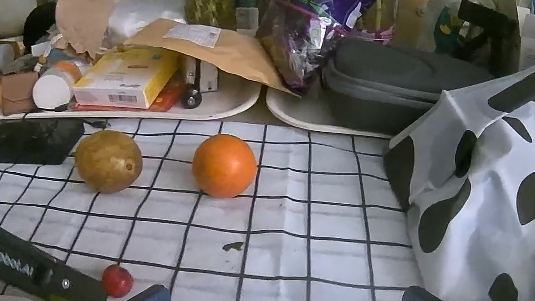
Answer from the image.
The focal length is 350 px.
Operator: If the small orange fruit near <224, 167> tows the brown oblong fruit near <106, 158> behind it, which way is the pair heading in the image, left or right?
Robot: right
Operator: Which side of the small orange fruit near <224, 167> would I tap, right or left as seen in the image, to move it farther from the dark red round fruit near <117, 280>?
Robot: left
